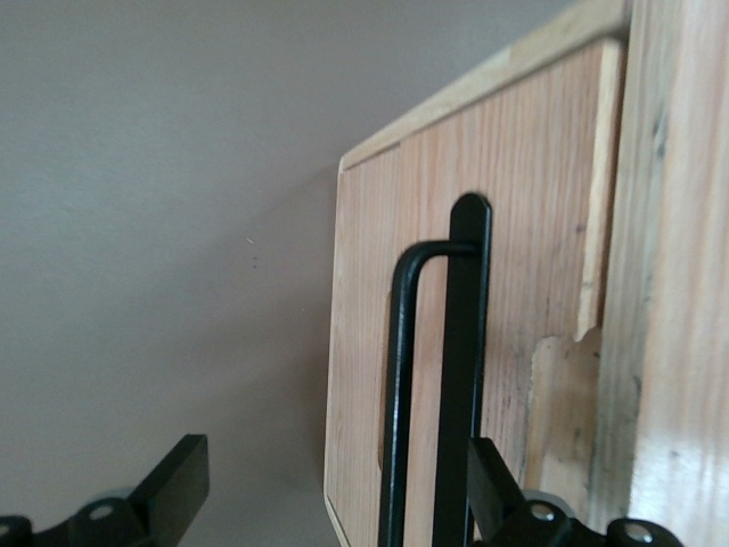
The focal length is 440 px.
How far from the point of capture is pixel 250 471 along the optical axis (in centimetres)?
41.3

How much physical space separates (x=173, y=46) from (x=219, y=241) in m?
0.162

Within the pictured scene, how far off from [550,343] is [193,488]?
4.69 inches

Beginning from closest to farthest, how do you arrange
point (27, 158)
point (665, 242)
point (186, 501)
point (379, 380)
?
point (665, 242), point (186, 501), point (379, 380), point (27, 158)

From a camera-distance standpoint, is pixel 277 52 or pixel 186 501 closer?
pixel 186 501

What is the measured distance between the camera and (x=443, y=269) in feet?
0.626

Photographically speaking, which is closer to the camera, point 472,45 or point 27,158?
point 27,158

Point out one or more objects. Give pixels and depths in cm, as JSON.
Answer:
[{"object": "black handle", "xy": [461, 376], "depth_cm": 17.4}]

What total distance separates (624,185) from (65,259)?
384 millimetres

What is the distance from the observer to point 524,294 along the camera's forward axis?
14.7 cm

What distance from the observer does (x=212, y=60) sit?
0.369 m

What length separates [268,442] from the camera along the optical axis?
41.6 centimetres

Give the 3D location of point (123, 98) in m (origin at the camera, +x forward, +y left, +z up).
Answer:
(0.350, 0.195, 0.144)

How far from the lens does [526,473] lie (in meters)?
0.145

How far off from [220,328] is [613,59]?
353mm

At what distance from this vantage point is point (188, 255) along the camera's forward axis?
0.377m

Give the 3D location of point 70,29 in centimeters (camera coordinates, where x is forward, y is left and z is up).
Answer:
(33.4, 22.5, 19.0)

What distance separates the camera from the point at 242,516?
41.4 cm
